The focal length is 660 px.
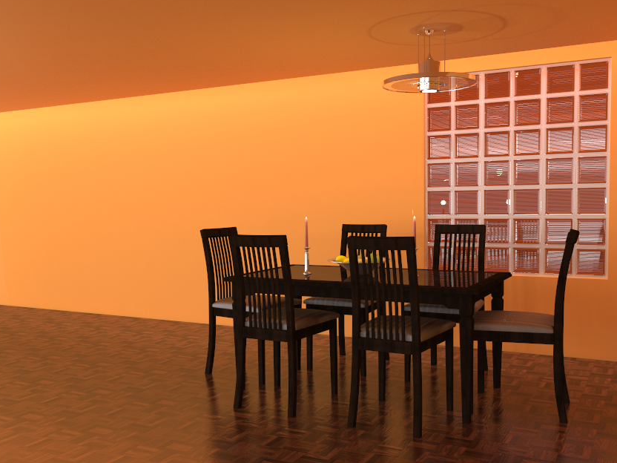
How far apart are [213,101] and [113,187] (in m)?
1.22

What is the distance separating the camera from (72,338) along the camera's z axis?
4.63 m

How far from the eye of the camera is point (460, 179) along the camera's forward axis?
4.13 m

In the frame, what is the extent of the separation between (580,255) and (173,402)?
7.98ft

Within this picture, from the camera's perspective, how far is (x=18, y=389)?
3.36m

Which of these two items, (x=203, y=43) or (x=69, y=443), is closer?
(x=69, y=443)

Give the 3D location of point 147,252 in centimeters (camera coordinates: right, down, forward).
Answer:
(-132, 17, 536)

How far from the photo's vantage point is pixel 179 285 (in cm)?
522

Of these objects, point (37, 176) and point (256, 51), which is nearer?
point (256, 51)

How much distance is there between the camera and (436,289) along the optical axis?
2.74 m

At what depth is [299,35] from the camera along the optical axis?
3.09 meters

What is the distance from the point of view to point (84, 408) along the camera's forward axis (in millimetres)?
3037

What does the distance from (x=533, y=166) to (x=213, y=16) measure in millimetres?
2147

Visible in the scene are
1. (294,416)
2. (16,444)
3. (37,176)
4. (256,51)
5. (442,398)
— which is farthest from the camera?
(37,176)

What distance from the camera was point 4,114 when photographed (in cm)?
609

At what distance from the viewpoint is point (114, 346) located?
436cm

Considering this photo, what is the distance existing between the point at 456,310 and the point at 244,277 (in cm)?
106

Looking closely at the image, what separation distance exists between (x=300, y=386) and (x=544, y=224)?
1.76 m

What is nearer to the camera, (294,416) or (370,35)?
(294,416)

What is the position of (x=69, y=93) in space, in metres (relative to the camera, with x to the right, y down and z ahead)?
(-1.67, -0.96, 4.62)

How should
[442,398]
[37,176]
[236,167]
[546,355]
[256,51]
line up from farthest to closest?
[37,176] → [236,167] → [546,355] → [256,51] → [442,398]

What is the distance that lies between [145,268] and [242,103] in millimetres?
1594

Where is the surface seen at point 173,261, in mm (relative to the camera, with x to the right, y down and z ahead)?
(-1072, 240, 5234)
